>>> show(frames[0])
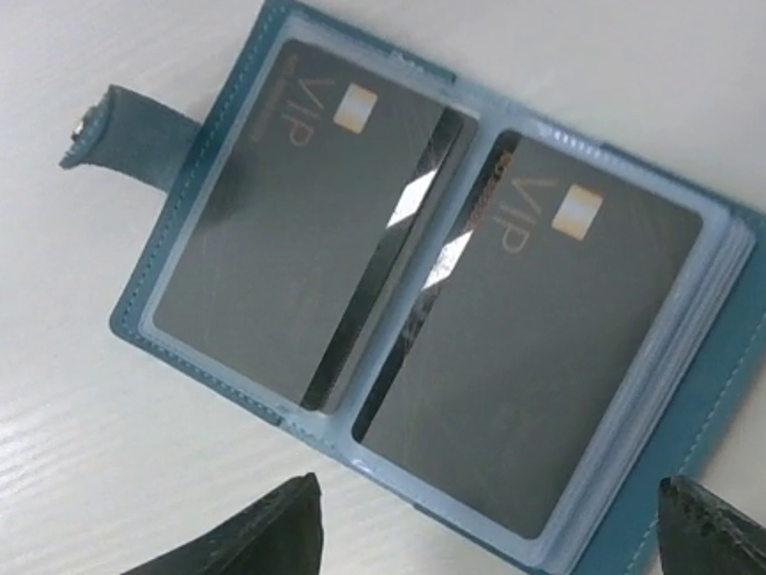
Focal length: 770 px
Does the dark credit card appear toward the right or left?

Right.

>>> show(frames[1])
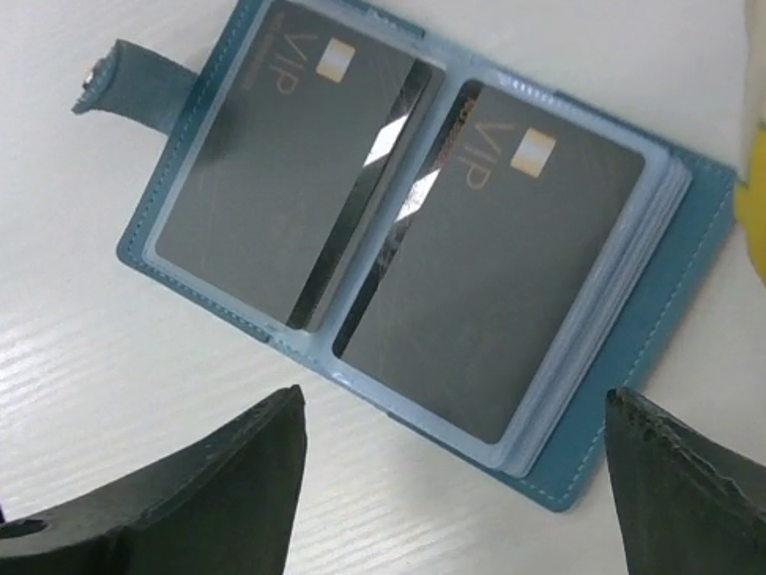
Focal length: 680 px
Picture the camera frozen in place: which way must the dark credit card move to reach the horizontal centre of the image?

Left.

